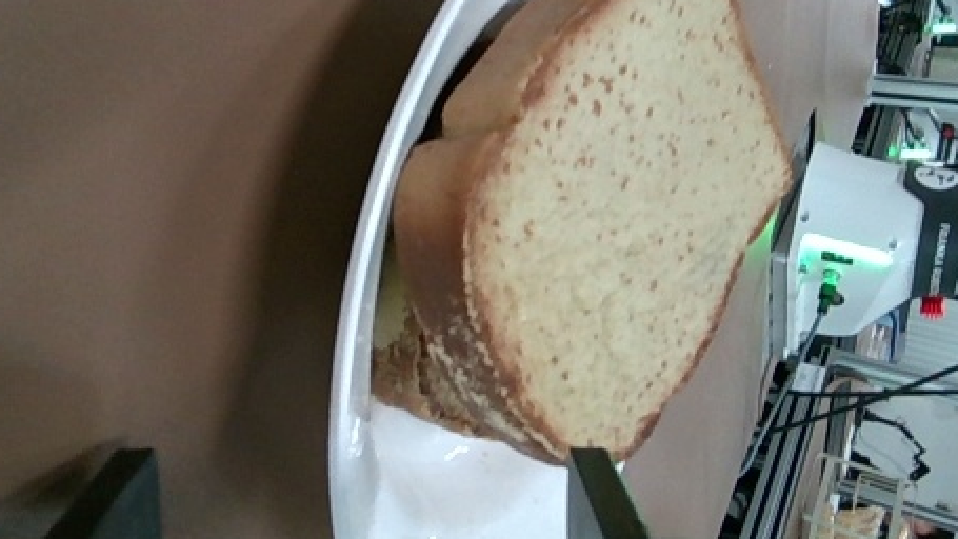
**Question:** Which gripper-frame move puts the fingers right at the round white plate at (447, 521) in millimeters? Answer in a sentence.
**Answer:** It's 19 mm to the right, 44 mm down and 63 mm forward.

